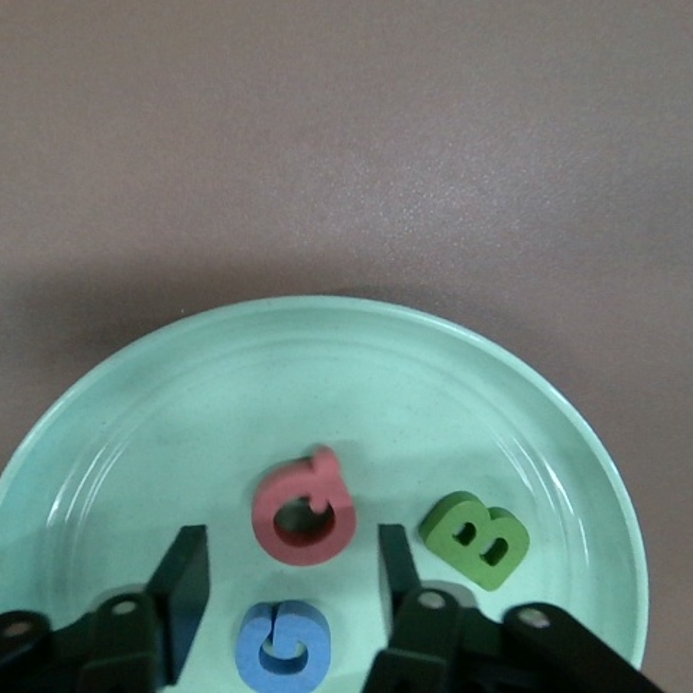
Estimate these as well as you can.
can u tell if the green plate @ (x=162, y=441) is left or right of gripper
left
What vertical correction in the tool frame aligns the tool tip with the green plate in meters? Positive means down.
-0.030
